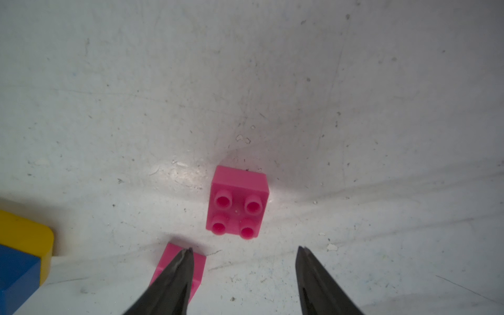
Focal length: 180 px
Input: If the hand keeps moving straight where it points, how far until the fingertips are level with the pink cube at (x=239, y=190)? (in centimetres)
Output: 1.4
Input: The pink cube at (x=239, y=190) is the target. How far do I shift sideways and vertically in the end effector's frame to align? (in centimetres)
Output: 0.4 to the left, 3.1 up
